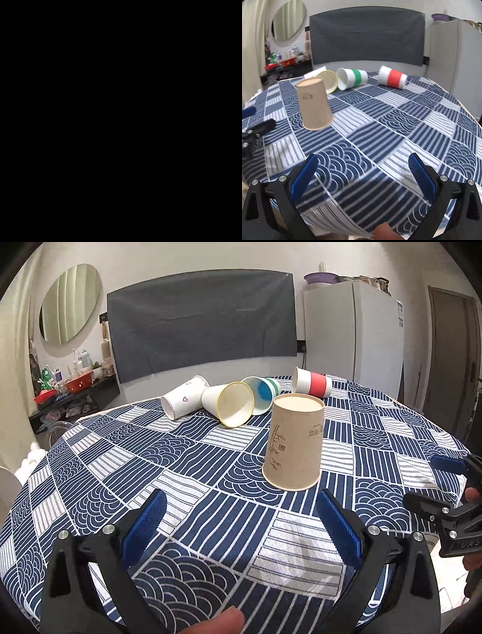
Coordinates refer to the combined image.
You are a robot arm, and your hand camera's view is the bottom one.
<question>I'm wondering how far the heart @ <184, 399> is from the table @ <301, 547>.</question>
<answer>Best guess: 12 in.</answer>
<question>distance camera the brown paper cup @ <294, 441></question>
<answer>It's 6 in away.</answer>
<question>Width of the brown paper cup @ <294, 441> greater than 1.3 in? Write 1 for yes and 0 for no.</question>
<answer>1</answer>
